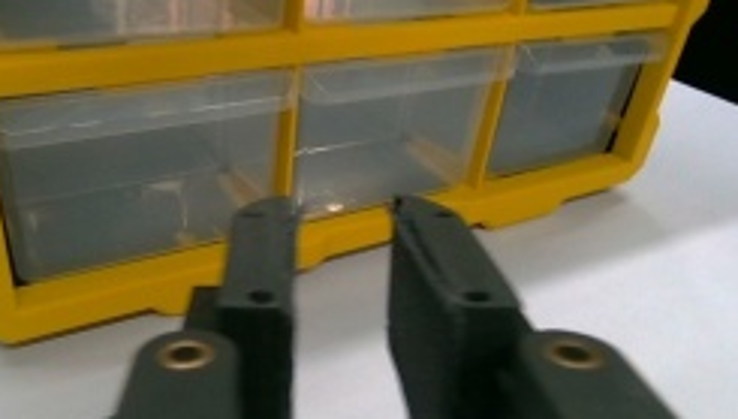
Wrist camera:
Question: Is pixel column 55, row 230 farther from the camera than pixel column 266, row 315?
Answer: yes

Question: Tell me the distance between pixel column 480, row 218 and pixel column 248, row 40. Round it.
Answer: The straight-line distance between pixel column 480, row 218 and pixel column 248, row 40 is 0.18 metres.

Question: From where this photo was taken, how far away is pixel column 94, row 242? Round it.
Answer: The depth of pixel column 94, row 242 is 0.26 metres.

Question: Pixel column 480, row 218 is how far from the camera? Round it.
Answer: The depth of pixel column 480, row 218 is 0.37 metres.

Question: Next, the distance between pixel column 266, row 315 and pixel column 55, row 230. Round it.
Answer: As the crow flies, pixel column 266, row 315 to pixel column 55, row 230 is 0.20 metres.

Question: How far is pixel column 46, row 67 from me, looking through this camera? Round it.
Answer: Pixel column 46, row 67 sits 0.20 metres from the camera.

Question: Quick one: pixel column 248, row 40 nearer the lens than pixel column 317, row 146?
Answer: yes

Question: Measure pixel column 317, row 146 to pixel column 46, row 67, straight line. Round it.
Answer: The direct distance between pixel column 317, row 146 and pixel column 46, row 67 works out to 0.13 metres.

